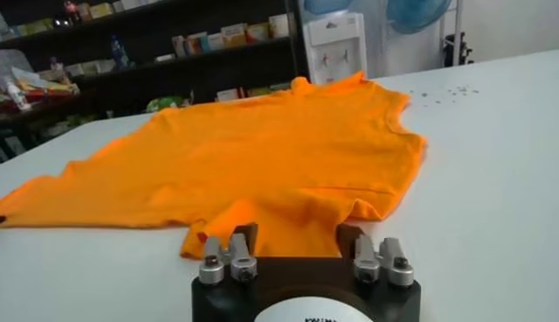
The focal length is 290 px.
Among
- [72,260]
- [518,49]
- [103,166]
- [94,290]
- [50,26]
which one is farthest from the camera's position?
[50,26]

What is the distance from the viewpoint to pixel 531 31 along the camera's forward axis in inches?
62.83

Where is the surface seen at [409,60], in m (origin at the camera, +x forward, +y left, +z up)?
(1.773, -0.787, 0.630)

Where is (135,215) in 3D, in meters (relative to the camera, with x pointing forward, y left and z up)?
(0.312, 0.161, -0.058)

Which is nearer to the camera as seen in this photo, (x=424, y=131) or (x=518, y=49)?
(x=424, y=131)

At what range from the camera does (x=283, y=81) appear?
6.382 feet

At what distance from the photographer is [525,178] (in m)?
0.24

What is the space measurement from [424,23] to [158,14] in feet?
5.31

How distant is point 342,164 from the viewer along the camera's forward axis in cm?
32.5

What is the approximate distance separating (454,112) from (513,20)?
68.79 inches

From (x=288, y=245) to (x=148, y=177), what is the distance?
0.859ft

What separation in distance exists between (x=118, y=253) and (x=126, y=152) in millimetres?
296

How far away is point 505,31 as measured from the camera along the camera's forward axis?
161.0 cm

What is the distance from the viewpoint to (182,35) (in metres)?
1.93

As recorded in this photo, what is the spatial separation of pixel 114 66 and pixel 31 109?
2.150 feet

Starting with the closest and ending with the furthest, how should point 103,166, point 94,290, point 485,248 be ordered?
point 485,248 < point 94,290 < point 103,166

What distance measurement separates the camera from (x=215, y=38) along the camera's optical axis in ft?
5.95

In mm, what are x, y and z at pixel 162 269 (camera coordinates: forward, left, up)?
(235, 99, -88)

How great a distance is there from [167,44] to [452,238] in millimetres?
2188

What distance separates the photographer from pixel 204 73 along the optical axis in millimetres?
2029

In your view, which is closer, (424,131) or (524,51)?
(424,131)

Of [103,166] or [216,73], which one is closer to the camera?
[103,166]

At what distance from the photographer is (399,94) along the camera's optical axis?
0.47 meters
